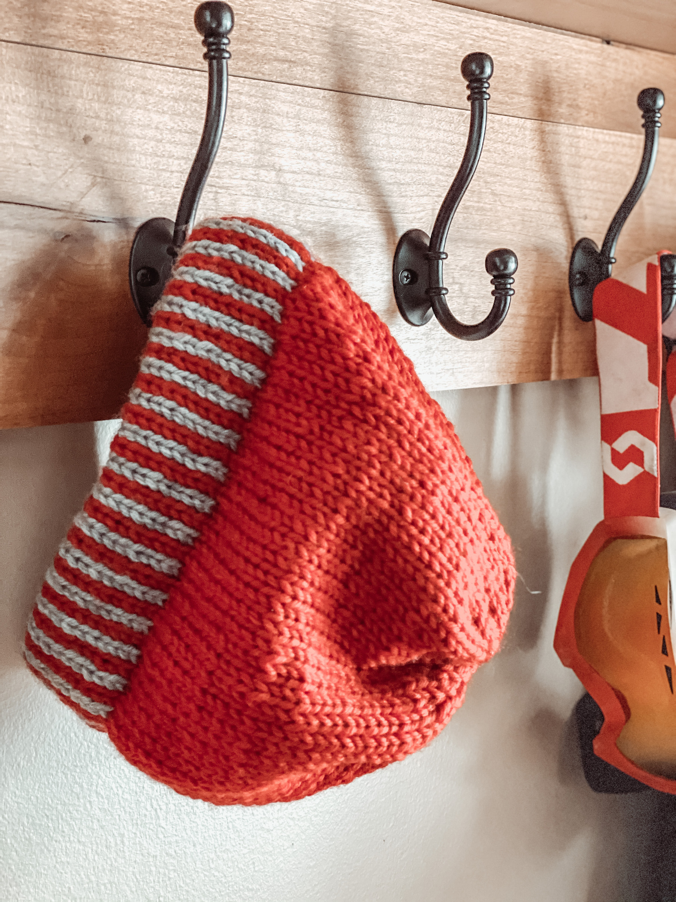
[request] Which of these is bigger in the real scene: the black metal coat hook at (430, 251) or the hook mounting plate at (151, 264)? Reply in plain English.
[reply] In the comparison of the black metal coat hook at (430, 251) and the hook mounting plate at (151, 264), the larger is the black metal coat hook.
[request] Quick one: depth of the red knit hat? Give it in meters. Reply in plain English.
[reply] The red knit hat has a depth from the camera of 0.473 meters.
[request] Which is closer to the camera if you compare the white logo on goggle strap and the hook mounting plate at (151, 264)? Reply in plain English.
[reply] Of the white logo on goggle strap and the hook mounting plate at (151, 264), the lower depth value goes to the hook mounting plate.
[request] Depth to the black metal coat hook at (430, 251), please. Give it in meters. Reply in plain English.
[reply] As far as I can tell, the black metal coat hook at (430, 251) is 0.615 meters from the camera.
[request] the white logo on goggle strap, width
Give it in meters. Reply in plain English.
[reply] The true width of the white logo on goggle strap is 0.032 meters.
[request] Quick check: how far is the black metal coat hook at (430, 251) from the white logo on goggle strap at (632, 466)? Give it in meters. Reply in plain English.
[reply] Measured in 3D, the distance from the black metal coat hook at (430, 251) to the white logo on goggle strap at (632, 466) is 0.184 meters.
[request] Before the grasp: does the red knit hat fit within a 0.1 meters grip aperture? (Y/N)
[reply] N.
